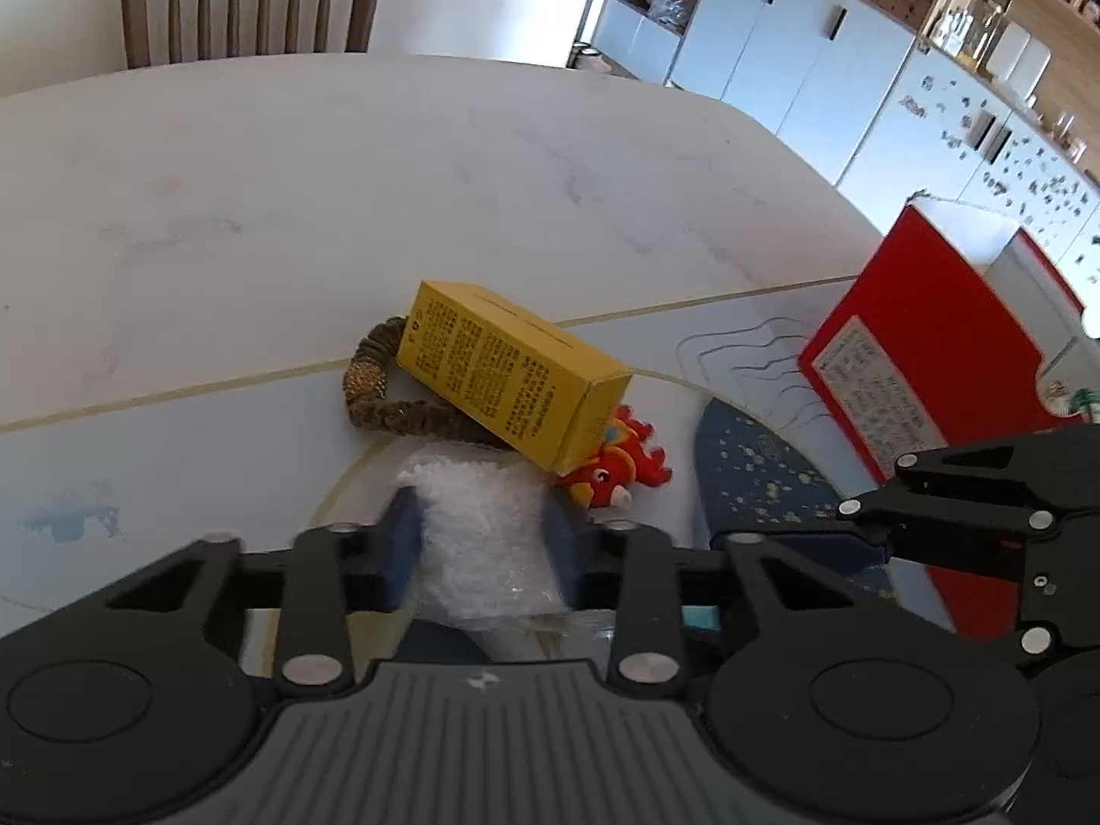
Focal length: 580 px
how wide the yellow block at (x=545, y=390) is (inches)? 1.5 in.
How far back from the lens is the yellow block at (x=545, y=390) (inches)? 6.5 in.
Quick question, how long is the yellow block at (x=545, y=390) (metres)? 0.075 m.
